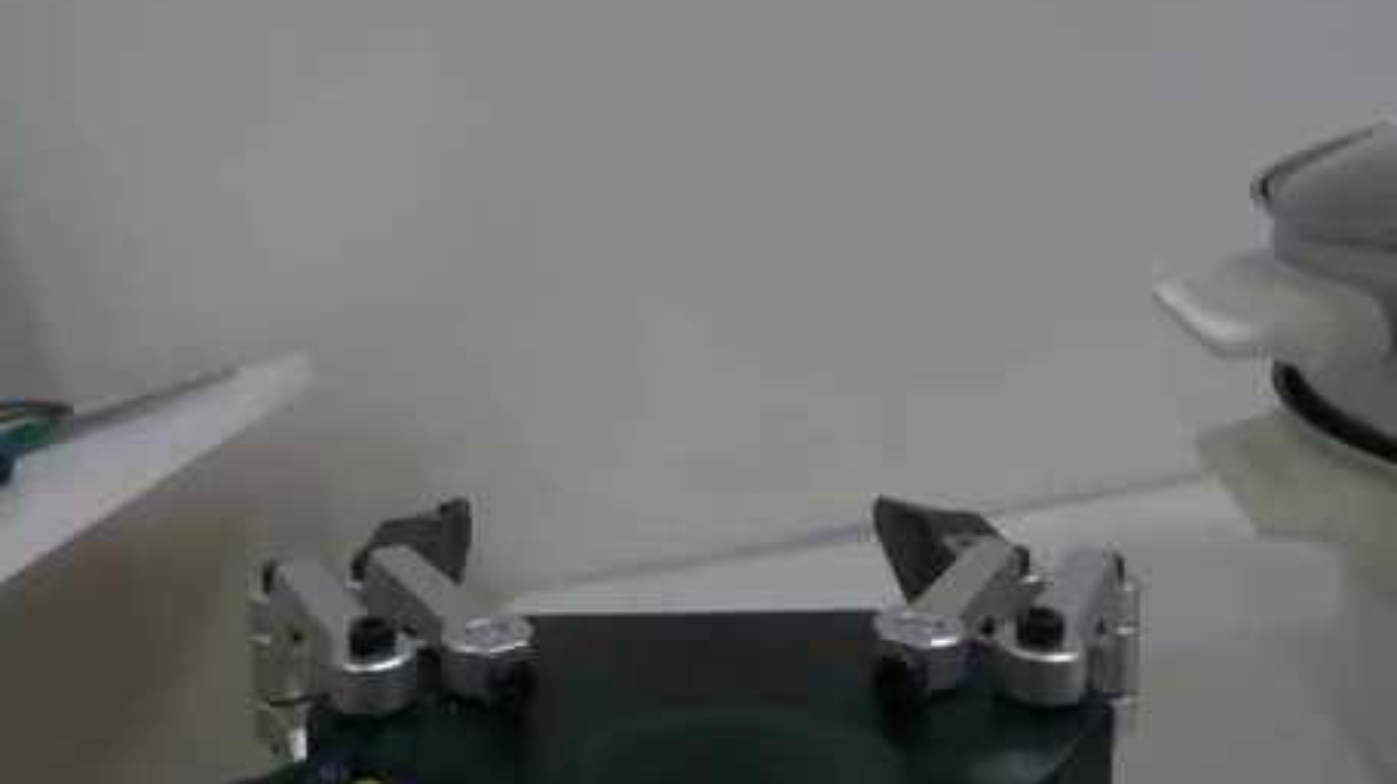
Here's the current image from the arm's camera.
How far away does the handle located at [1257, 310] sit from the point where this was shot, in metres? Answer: ~0.311 m
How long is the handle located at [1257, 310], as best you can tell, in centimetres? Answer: ~7.6 cm
